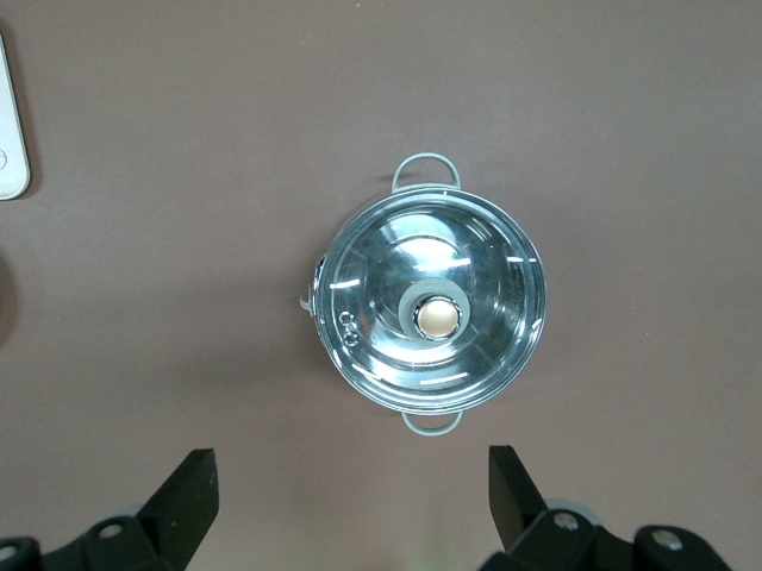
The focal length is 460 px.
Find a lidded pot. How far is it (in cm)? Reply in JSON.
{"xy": [431, 312], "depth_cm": 43.0}
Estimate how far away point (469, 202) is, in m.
0.47
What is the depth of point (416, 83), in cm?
56.5
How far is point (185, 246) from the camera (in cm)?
59.4
